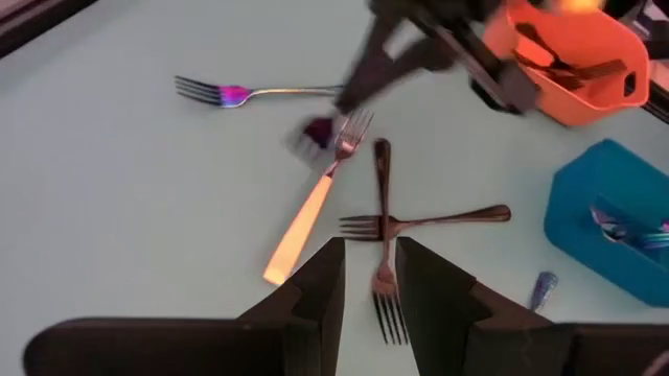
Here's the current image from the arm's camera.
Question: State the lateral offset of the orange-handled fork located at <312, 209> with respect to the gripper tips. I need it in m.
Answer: Left: 0.034 metres.

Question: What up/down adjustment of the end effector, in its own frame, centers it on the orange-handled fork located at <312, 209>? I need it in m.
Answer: Down: 0.065 metres.

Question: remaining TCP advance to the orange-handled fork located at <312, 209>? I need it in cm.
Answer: 18.6 centimetres.

